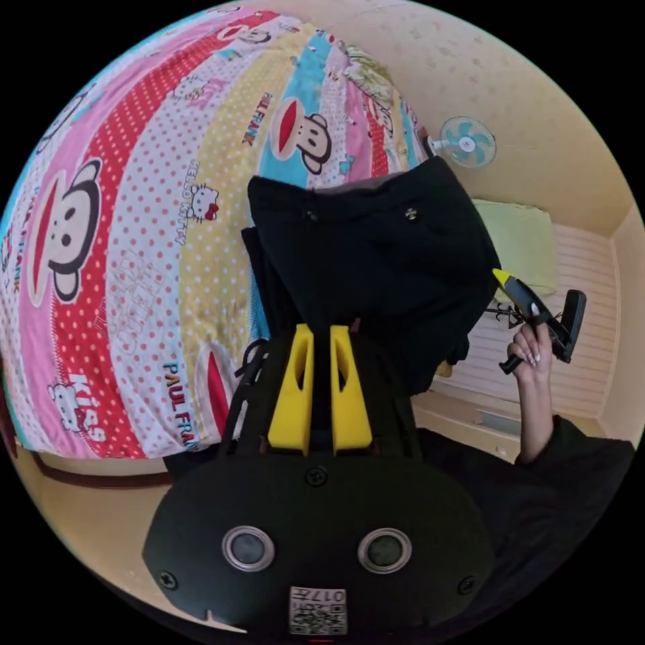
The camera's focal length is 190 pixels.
The point at column 226, row 391 appears at a camera distance of 25.4 cm.
The real-world distance between the point at column 273, row 467 and the point at column 470, row 358 is approximately 251.5 cm.
Of the point at column 273, row 467 and the point at column 180, row 386, the one farther from the camera is the point at column 180, row 386.
The point at column 482, row 383 has a depth from the camera of 176.9 cm.
From the camera's viewpoint, the closer of the point at column 165, row 399 and the point at column 470, row 358 is the point at column 165, row 399.
The point at column 482, row 383 and the point at column 180, row 386 sit about 269.9 cm from each other.
The distance from the camera to the point at column 471, row 373 is 185.7 cm.
The distance of the point at column 165, row 399 from the point at column 471, row 373 is about 264.6 cm.
